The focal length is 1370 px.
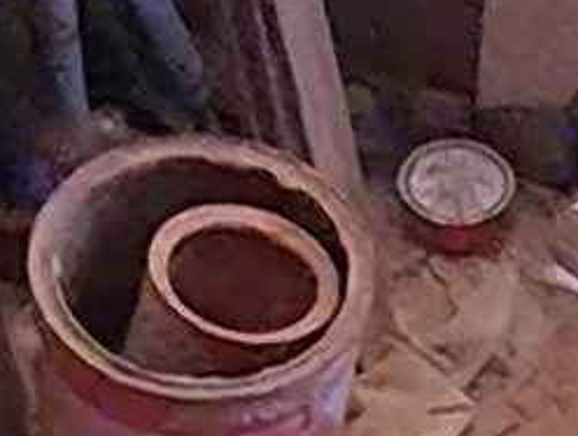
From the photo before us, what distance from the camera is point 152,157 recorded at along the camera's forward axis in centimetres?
75.1

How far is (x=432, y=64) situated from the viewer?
0.899 m

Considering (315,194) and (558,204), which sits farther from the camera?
(558,204)

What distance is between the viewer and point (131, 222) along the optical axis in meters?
0.740

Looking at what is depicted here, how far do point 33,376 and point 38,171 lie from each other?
0.275 metres

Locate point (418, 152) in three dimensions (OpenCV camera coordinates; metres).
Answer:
(0.087, -0.044, 0.921)

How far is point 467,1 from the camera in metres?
0.881

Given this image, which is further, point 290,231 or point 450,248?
point 450,248

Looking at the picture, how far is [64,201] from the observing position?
0.728 m

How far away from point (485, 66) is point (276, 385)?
33.4 centimetres

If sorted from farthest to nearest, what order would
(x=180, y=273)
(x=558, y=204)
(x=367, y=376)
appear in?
1. (x=558, y=204)
2. (x=367, y=376)
3. (x=180, y=273)

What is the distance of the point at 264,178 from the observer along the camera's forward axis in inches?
29.82

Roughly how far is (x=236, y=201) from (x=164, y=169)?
0.043 meters

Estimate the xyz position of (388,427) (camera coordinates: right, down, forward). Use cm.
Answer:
(5.8, 12.4, 82.7)

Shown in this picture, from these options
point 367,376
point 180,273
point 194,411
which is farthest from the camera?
point 367,376

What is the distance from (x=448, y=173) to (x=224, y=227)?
229 millimetres

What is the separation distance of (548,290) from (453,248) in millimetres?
67

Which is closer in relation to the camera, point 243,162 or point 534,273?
point 243,162

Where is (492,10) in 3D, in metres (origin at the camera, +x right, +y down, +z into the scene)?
(0.132, -0.135, 0.888)

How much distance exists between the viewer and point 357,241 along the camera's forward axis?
728mm

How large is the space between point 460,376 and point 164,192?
235mm

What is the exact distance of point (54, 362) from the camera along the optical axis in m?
0.709

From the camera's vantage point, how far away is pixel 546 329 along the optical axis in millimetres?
888
